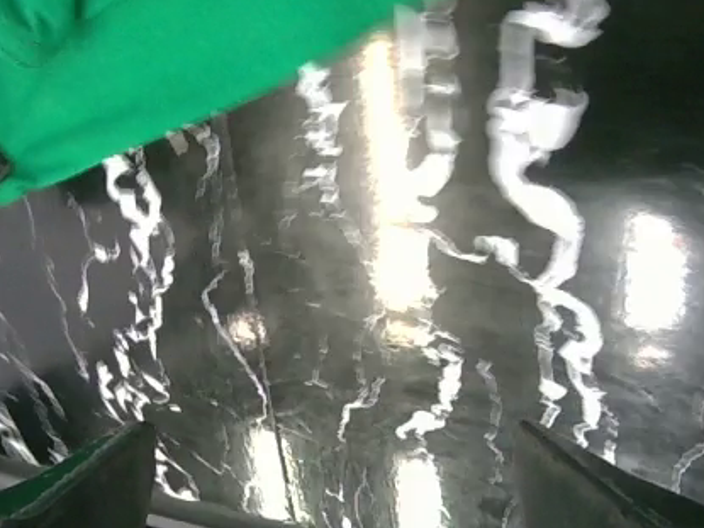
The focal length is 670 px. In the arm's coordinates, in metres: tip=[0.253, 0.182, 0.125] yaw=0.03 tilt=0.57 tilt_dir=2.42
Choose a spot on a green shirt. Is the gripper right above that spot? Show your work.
Green shirt: at (129, 22)
Going straight down, the gripper lands at: (468, 266)
Gap right in the picture ≈ -0.124 m
Gap up in the picture ≈ 0.080 m
Picture right, in the arm's axes = (cos(yaw), sin(yaw)) = (cos(0.03), sin(0.03)) = (1.000, 0.030)
Picture up, in the arm's axes = (-sin(yaw), cos(yaw)) = (-0.030, 1.000)
Move = gap right × picture right + gap up × picture up = -0.124 × (1.000, 0.030) + 0.080 × (-0.030, 1.000) = (-0.126, 0.076) m
New position = tip + move = (0.253, 0.182) + (-0.126, 0.076) = (0.127, 0.258) m
Length of the move = √((-0.126)² + 0.076²) = 0.147 m
Lined up (within 0.02 m)? 0.147 ≥ 0.02, so no
